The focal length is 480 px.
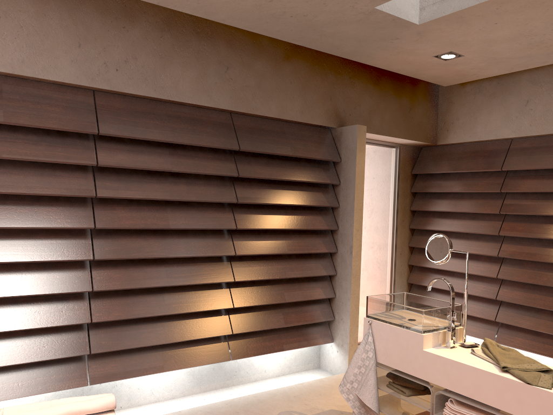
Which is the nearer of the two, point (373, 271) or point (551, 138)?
point (551, 138)

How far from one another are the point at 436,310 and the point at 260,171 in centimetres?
163

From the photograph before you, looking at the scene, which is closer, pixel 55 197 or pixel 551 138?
pixel 55 197

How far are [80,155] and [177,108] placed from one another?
76 centimetres

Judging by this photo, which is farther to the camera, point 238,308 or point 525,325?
point 525,325

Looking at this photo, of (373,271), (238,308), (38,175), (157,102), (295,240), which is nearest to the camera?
(38,175)

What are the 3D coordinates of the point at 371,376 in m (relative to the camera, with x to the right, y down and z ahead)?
(0.53, 0.95, 2.68)

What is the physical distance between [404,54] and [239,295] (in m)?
2.19

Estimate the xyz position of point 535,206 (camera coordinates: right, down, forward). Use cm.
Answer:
(215, -1, 398)

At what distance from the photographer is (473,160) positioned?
4478mm

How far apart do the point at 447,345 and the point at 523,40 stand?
2.12m

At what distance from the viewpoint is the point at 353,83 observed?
416 centimetres

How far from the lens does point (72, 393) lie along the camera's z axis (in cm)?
300

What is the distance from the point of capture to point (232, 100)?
11.4 feet

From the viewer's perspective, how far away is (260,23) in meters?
3.11

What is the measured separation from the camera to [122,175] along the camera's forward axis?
3.04m

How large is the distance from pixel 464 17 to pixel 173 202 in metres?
2.18

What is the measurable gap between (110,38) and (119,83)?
28 cm

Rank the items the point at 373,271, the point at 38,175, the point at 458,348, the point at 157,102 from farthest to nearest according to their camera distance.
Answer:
the point at 373,271 → the point at 157,102 → the point at 38,175 → the point at 458,348

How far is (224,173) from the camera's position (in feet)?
11.1

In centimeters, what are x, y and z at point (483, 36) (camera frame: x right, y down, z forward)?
(138, -114, 319)

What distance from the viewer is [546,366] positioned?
2.22 metres

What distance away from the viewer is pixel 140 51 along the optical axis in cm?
308
